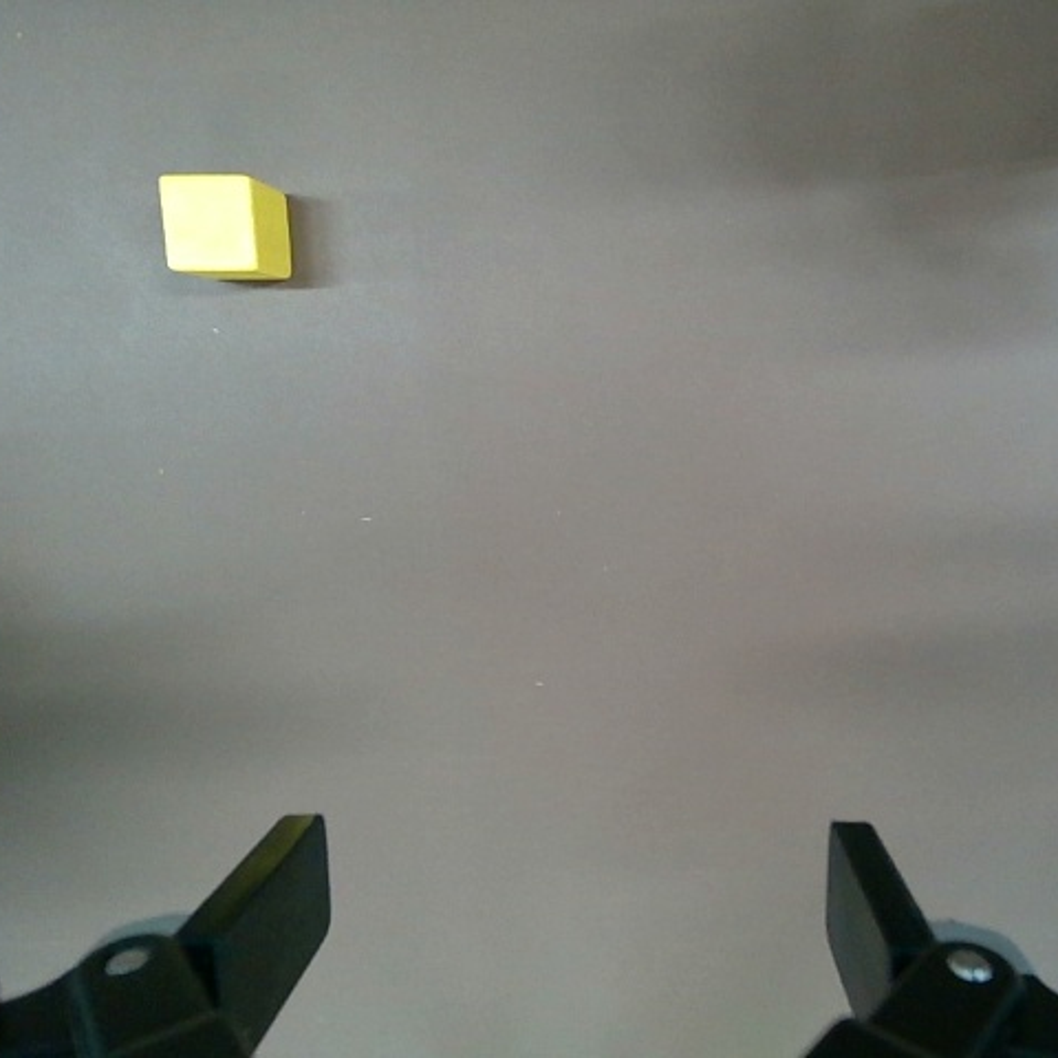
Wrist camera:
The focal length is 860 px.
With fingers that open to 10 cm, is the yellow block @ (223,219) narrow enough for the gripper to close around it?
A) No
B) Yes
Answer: B
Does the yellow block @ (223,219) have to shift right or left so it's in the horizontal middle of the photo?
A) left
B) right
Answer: B
